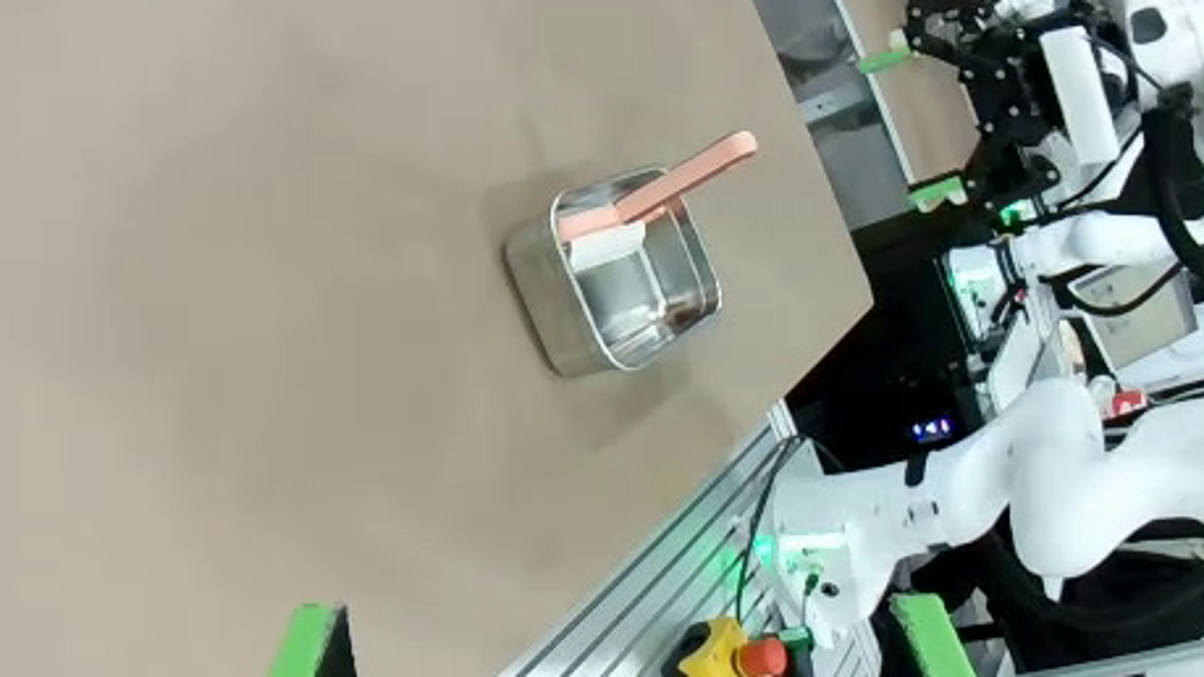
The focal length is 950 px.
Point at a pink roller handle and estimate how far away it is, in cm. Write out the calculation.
Position in the image: (727, 150)
Endpoints: (560, 240), (757, 143)
Size in the image = √((757 - 560)² + (240 - 143)²) = 220 px
True size ≈ 14.5 cm
Depth = focal length × true size / size in the image = 950 × 14.5 / 220 = 62.6 cm
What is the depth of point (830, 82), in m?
2.032
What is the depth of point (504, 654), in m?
0.548
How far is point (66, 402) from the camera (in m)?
0.376
